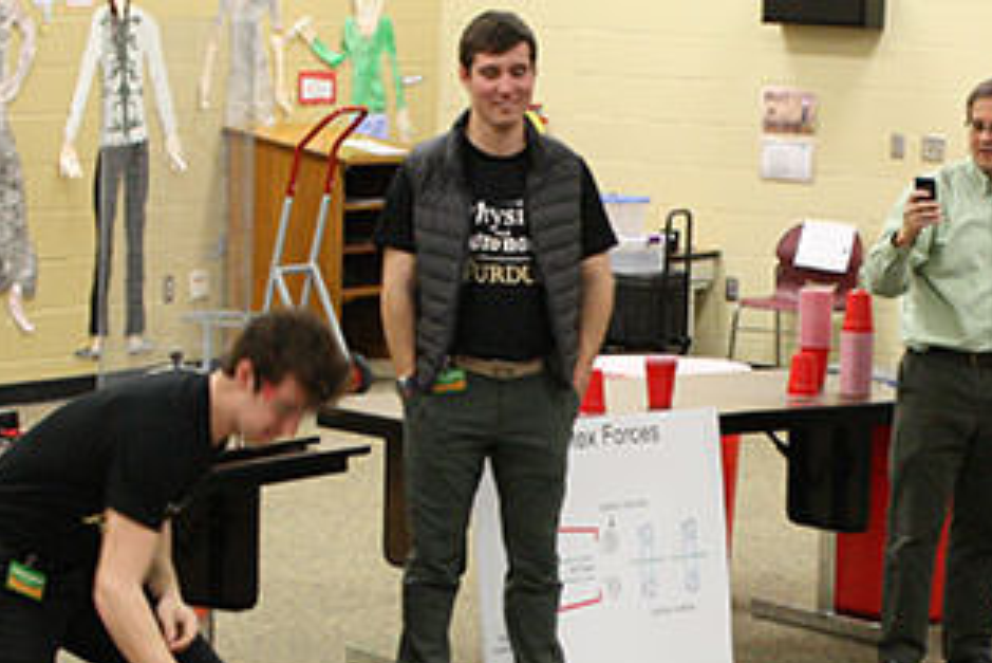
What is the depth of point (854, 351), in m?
7.184
